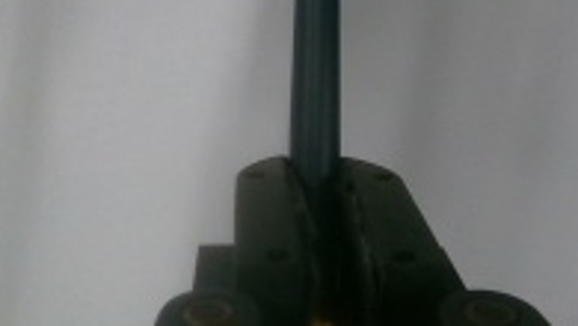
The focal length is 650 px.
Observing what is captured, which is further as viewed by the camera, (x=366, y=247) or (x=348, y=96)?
(x=348, y=96)

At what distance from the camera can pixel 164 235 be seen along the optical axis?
7.46 inches

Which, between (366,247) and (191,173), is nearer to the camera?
(366,247)

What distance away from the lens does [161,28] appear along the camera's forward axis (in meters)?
0.189

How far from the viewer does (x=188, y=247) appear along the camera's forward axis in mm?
191

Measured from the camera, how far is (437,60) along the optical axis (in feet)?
0.686

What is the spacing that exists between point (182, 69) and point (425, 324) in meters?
0.132

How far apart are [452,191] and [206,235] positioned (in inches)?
3.18

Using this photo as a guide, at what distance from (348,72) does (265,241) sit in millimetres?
129

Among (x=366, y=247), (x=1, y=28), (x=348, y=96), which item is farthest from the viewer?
(x=348, y=96)

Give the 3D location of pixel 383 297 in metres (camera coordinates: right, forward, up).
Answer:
(0.011, 0.076, -0.016)

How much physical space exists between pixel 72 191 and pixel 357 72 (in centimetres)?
9.3

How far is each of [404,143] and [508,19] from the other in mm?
54

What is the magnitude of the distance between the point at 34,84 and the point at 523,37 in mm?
155

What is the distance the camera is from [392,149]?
0.206 meters

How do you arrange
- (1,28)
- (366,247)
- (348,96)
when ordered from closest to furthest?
(366,247)
(1,28)
(348,96)

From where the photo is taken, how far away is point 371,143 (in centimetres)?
20.4

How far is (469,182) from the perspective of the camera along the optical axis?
0.698ft

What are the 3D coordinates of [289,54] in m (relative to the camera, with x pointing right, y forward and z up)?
(0.000, 0.198, 0.033)

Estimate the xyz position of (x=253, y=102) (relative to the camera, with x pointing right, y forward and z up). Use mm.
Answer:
(-11, 196, 18)

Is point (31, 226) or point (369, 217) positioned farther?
point (31, 226)

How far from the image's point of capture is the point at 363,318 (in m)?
0.080

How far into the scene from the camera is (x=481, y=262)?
21.4 cm
